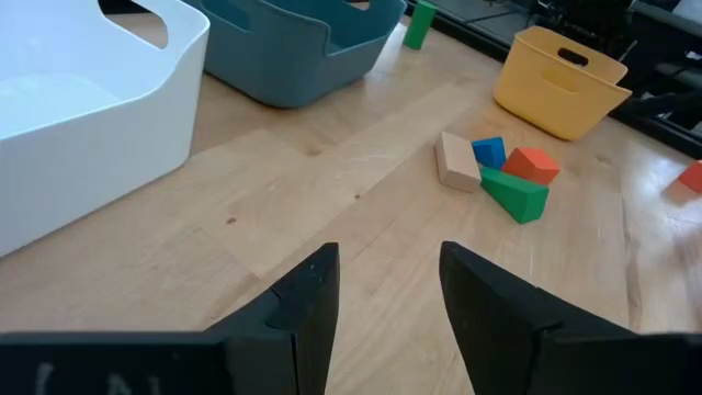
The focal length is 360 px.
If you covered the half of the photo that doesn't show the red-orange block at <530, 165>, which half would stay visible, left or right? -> right
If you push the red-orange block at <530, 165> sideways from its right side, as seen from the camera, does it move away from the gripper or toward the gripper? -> toward the gripper
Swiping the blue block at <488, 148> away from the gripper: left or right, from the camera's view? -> right
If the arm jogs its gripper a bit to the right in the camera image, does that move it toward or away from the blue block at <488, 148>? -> toward
